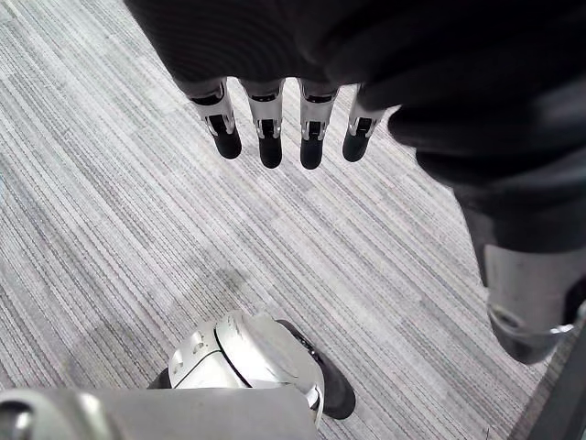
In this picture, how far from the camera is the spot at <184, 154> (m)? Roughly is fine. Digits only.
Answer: 0.60
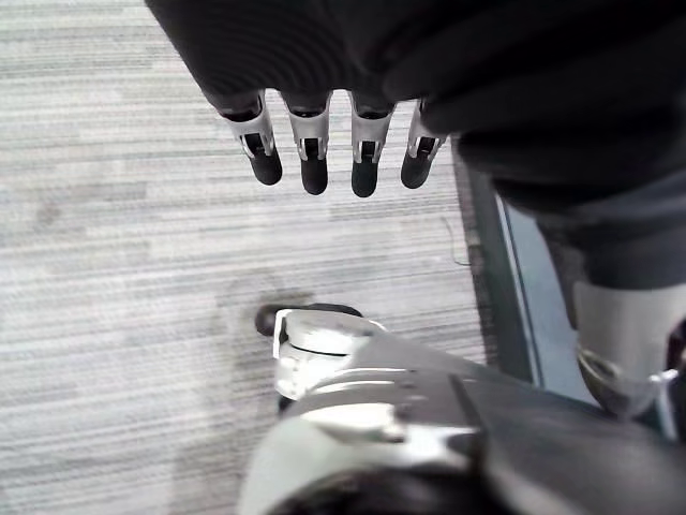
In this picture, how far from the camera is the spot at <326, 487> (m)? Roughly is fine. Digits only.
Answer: 0.12
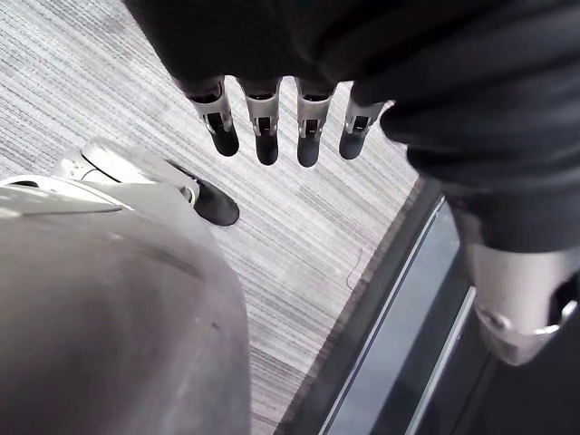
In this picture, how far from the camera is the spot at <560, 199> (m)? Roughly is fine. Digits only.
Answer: 0.06
